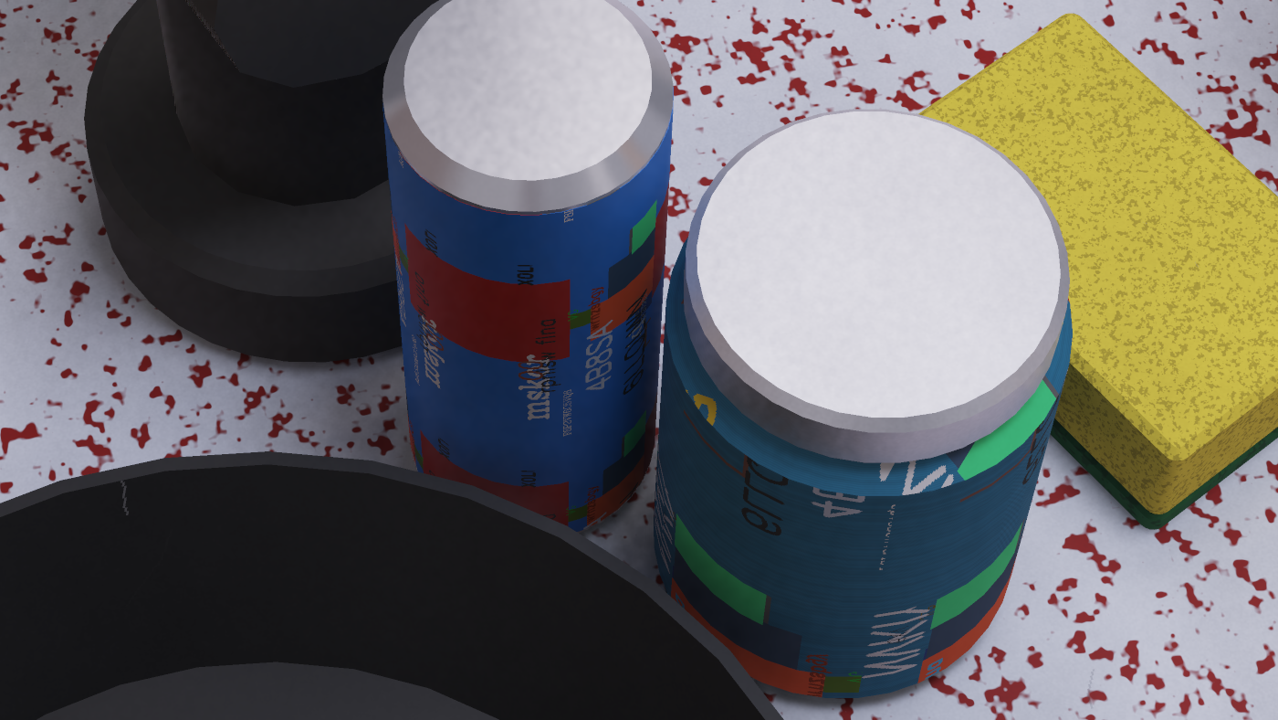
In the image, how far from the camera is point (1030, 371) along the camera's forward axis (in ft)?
1.85

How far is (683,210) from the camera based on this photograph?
2.344 feet

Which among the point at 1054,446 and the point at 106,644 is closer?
the point at 106,644

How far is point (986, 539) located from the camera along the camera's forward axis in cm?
60.5

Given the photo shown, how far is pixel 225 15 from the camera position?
57.3 centimetres

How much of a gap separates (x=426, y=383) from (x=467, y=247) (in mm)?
63

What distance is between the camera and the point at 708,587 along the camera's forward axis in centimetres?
63.0

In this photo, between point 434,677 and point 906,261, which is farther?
point 434,677

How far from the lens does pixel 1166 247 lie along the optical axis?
67.2 centimetres

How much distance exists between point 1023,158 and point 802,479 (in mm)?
140

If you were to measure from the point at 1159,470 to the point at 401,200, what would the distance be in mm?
177

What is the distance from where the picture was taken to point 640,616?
0.62m

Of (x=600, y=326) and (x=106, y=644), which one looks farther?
(x=106, y=644)

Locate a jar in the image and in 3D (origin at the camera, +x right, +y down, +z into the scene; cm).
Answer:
[857,398], at (3.9, 0.7, 55.9)

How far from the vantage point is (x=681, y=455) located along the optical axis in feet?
1.98

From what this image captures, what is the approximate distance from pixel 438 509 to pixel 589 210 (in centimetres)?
9.2

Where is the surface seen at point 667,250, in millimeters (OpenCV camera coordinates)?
(7, -25, 709)

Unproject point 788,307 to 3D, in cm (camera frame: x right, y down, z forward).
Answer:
(2.7, -1.0, 56.8)
